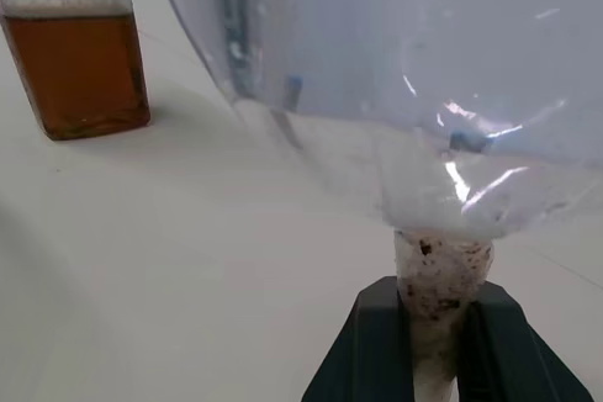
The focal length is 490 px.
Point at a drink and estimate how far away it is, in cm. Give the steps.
Position in the image: (79, 63)
Endpoints: (68, 17), (86, 136)
Span in pixels = √((86 − 68)² + (136 − 17)²) = 120 px
Real span ≈ 6.0 cm
Depth = focal length × real span ÷ span in pixels = 490 × 6.0 ÷ 120 = 24.5 cm
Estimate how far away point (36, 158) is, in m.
0.242
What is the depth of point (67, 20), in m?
0.243
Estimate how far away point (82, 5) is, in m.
0.244
